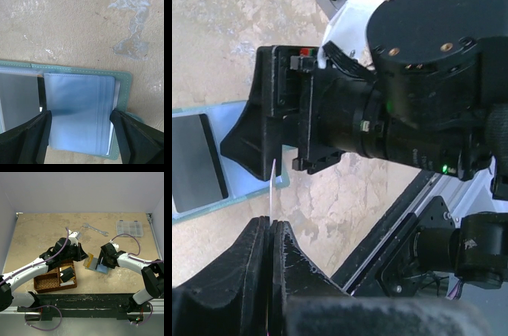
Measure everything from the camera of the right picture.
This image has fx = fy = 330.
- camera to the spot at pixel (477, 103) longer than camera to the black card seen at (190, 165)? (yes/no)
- No.
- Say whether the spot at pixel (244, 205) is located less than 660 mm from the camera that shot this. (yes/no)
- Yes.
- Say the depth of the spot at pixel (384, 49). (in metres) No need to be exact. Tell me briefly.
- Seen from the camera, the spot at pixel (384, 49) lies at a depth of 0.16 m.
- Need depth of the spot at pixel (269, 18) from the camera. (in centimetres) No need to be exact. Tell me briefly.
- The spot at pixel (269, 18) sits 39 cm from the camera.
